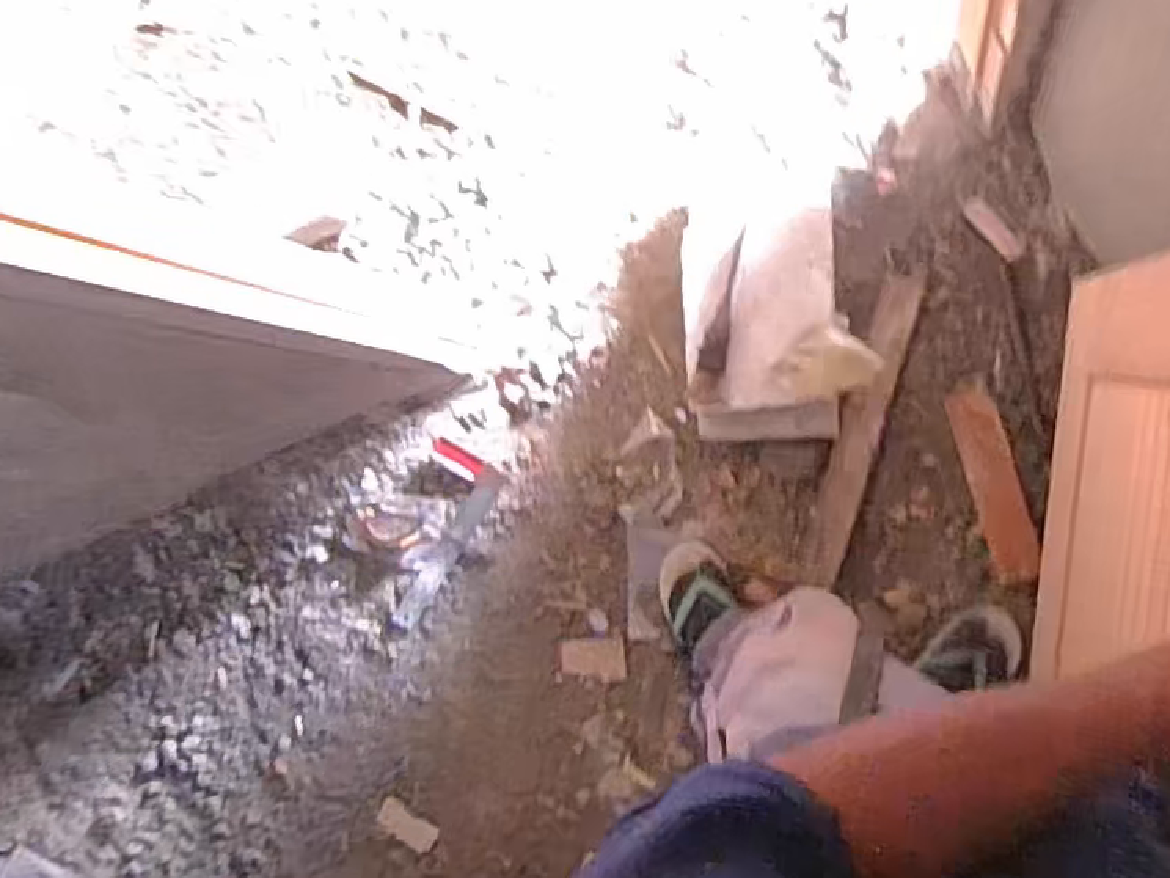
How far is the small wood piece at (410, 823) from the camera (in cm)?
161.8
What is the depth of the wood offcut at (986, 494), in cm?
140.6
